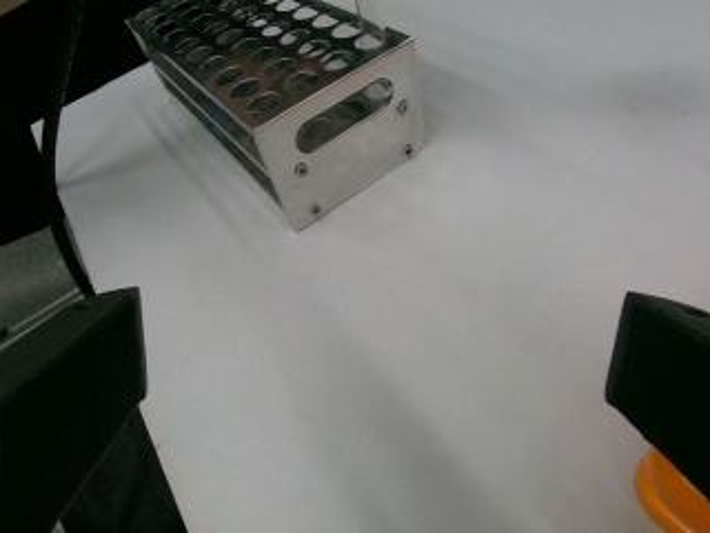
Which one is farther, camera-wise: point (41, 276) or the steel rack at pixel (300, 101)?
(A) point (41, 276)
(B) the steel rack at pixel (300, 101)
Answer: A
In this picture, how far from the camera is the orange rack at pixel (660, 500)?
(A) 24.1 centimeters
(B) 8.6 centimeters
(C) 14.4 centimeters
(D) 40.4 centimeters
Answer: C
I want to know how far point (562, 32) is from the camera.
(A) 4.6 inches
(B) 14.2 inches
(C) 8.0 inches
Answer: B
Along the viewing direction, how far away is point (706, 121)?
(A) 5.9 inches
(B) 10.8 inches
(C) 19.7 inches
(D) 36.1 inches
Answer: B
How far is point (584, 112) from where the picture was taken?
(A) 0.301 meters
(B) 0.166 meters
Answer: A
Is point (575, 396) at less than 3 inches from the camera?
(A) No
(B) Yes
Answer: A
